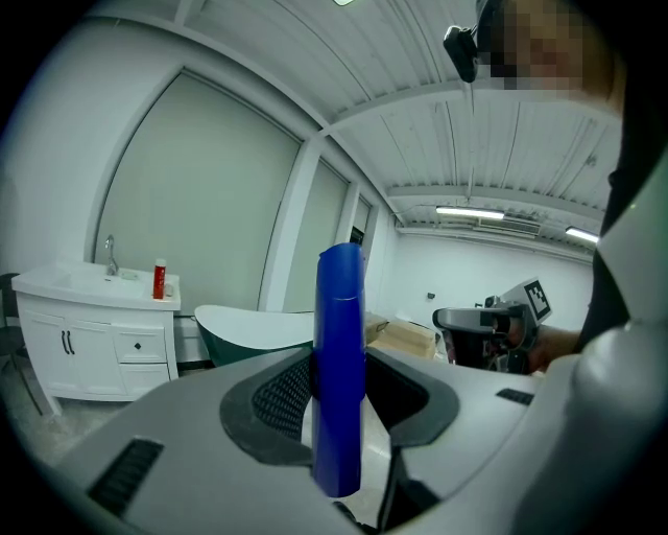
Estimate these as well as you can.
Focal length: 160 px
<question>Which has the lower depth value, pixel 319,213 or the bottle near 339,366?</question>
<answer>The bottle near 339,366 is nearer.</answer>
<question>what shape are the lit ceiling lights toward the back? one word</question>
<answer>Rectangular</answer>
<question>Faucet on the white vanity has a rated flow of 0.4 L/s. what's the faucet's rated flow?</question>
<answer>0.4 L/s</answer>
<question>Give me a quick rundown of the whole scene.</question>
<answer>A blue bottle is upright between the gripper's fingers in a bright white room with a ribbed ceiling. On the left is a white vanity with a sink, a faucet and a red bottle on top, with a dark green and white bathtub next to it. On the right there's a person partly in view, with some equipment near their hand.</answer>
